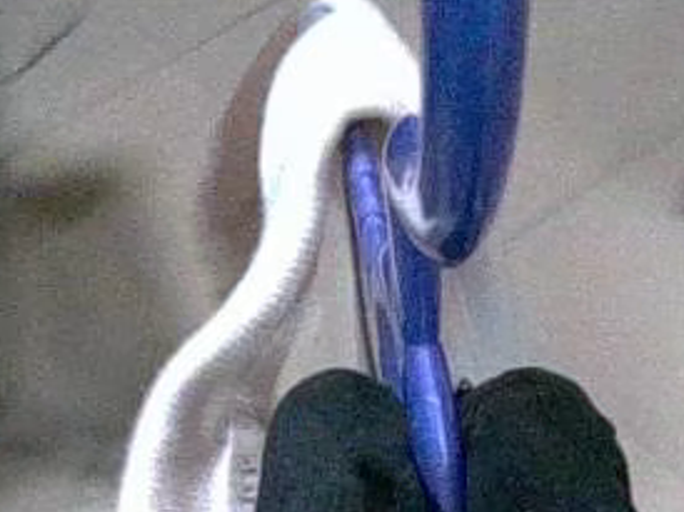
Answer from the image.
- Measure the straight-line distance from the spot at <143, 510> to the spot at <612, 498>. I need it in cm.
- About 5.8 cm.
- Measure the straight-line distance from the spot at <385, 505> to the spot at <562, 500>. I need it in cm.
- About 1.3 cm.
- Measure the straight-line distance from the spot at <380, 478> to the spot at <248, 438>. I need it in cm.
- About 4.1 cm.
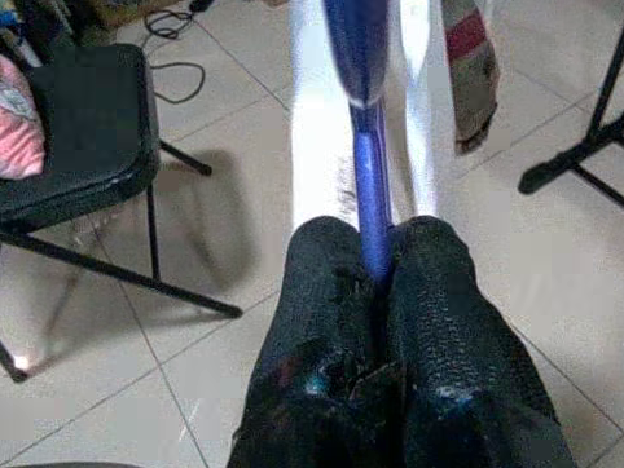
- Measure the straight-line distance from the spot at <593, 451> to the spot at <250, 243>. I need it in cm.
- About 72.9 cm.
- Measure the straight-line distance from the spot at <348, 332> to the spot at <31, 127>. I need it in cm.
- About 86.8 cm.
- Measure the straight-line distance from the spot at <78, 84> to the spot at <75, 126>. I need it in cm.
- About 11.5 cm.
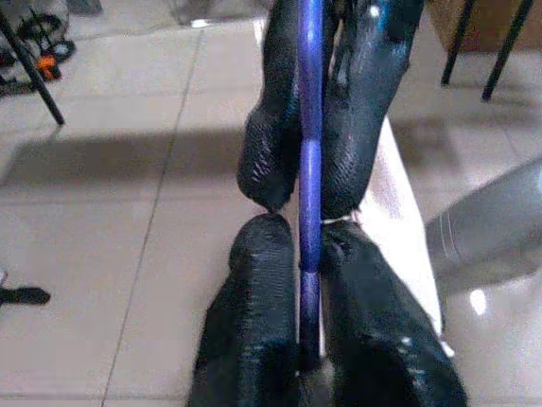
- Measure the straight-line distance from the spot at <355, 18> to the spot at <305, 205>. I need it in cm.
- About 5.2 cm.
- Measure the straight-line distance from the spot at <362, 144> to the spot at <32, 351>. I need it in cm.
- About 104.0 cm.
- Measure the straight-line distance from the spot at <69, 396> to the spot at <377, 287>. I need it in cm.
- About 97.0 cm.
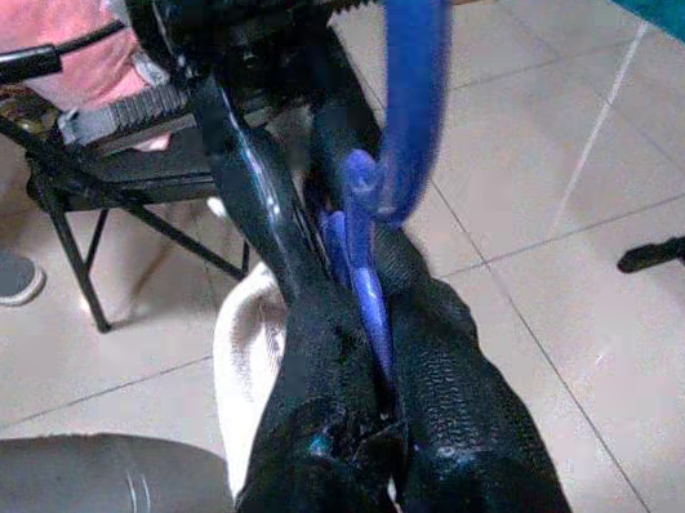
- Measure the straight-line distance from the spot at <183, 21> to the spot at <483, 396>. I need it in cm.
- About 10.9 cm.
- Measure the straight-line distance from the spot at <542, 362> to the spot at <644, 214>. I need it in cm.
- About 43.5 cm.
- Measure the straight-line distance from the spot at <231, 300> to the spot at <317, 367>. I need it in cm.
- About 6.8 cm.
